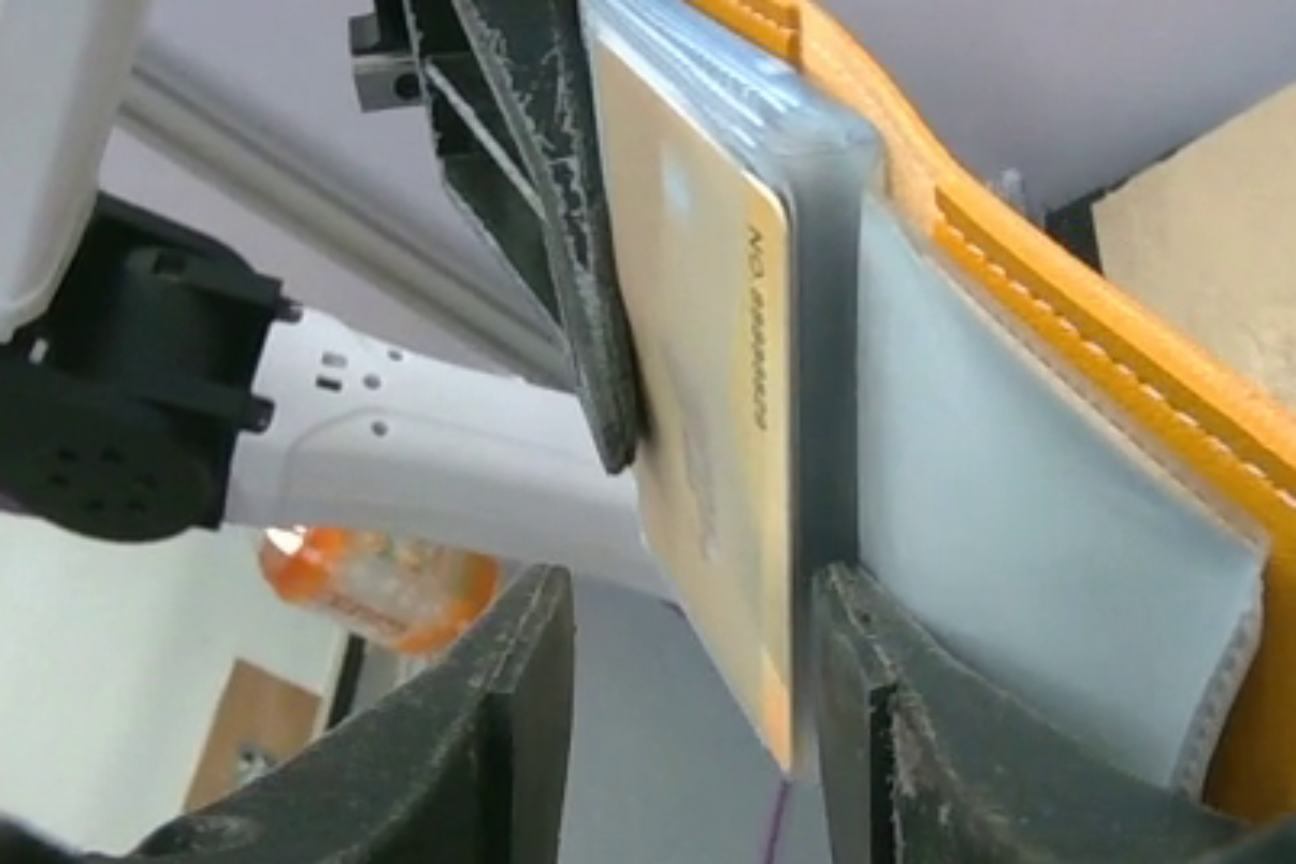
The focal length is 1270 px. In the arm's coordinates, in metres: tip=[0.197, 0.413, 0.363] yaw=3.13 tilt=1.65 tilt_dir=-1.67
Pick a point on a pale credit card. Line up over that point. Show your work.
Pale credit card: at (710, 362)
Where the gripper would land: (731, 603)
Offset right in the image: about 0.016 m
Offset up in the image: about 0.016 m
Image right, in the arm's axes = (cos(yaw), sin(yaw)) = (cos(3.13), sin(3.13)) = (-1.000, 0.012)
Image up, in the arm's axes = (-sin(yaw), cos(yaw)) = (-0.012, -1.000)
Move = offset right * image right + offset up * image up = 0.016 * (-1.000, 0.012) + 0.016 * (-0.012, -1.000) = (-0.016, -0.016) m
Goal = tip + move = (0.197, 0.413) + (-0.016, -0.016) = (0.181, 0.397) m
Distance to move = sqrt((-0.016)^2 + (-0.016)^2) = 0.023 m
Lined up before moving (within 0.02 m)? 0.023 >= 0.02, so no
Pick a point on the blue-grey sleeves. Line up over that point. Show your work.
Blue-grey sleeves: at (1030, 488)
Where the gripper would land: (731, 603)
Offset right in the image: about 0.047 m
Offset up in the image: about -0.022 m (measured in the arm's xy plane; from this camera angle, the point appears above the landing spot)
Image right, in the arm's axes = (cos(yaw), sin(yaw)) = (cos(3.13), sin(3.13)) = (-1.000, 0.012)
Image up, in the arm's axes = (-sin(yaw), cos(yaw)) = (-0.012, -1.000)
Move = offset right * image right + offset up * image up = 0.047 * (-1.000, 0.012) + (-0.022) * (-0.012, -1.000) = (-0.047, 0.023) m
Goal = tip + move = (0.197, 0.413) + (-0.047, 0.023) = (0.150, 0.436) m
Distance to move = sqrt((-0.047)^2 + 0.023^2) = 0.052 m
Lined up before moving (within 0.02 m)? 0.052 >= 0.02, so no
